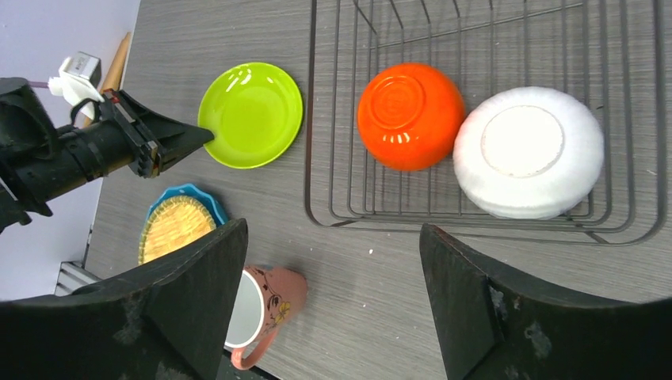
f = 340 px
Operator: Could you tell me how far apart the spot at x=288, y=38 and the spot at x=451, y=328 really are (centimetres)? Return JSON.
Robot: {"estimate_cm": 47.5}
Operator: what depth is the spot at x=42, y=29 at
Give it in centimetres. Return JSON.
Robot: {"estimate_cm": 61.7}
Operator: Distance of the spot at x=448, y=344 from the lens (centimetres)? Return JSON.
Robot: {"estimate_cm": 11.1}
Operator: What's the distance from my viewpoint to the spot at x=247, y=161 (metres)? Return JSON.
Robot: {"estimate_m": 0.476}
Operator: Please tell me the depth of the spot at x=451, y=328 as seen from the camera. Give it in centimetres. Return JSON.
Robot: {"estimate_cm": 10.8}
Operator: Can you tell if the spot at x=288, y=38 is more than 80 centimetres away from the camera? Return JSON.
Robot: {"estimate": false}
